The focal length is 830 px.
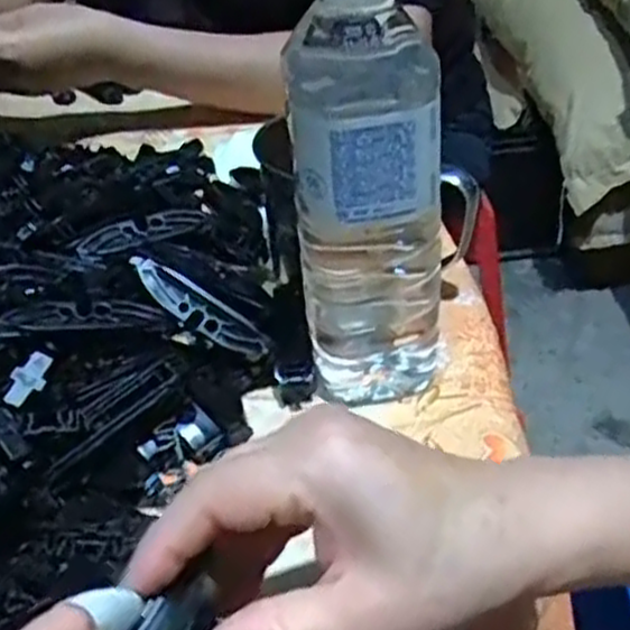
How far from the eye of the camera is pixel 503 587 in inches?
9.07

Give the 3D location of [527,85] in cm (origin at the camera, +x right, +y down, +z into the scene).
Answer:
(45.9, -49.6, 175.9)

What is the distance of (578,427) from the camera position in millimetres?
1487

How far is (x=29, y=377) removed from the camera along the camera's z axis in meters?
0.359

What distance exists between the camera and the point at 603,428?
4.836 ft

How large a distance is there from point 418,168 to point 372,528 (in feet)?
0.514

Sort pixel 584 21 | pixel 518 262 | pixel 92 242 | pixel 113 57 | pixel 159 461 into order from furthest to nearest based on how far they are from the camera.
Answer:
1. pixel 518 262
2. pixel 584 21
3. pixel 113 57
4. pixel 92 242
5. pixel 159 461

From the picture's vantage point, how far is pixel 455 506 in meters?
0.235

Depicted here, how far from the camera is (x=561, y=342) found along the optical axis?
1606 millimetres

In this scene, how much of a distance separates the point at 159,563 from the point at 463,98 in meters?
0.891

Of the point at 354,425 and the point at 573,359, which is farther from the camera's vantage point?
the point at 573,359

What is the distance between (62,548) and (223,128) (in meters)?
0.398

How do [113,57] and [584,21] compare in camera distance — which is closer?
[113,57]

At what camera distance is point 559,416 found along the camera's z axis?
151.8 centimetres

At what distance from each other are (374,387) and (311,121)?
148mm

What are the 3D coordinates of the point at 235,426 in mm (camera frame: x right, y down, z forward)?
(-36, 51, 382)

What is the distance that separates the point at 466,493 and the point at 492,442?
14.0 cm

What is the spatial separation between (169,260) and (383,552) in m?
0.247

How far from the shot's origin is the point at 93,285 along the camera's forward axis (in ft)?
1.338

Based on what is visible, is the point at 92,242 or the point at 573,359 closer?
the point at 92,242

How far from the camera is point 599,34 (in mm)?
1485

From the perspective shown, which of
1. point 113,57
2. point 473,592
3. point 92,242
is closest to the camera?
point 473,592

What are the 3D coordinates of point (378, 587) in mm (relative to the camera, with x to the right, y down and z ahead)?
(17, 74, 227)
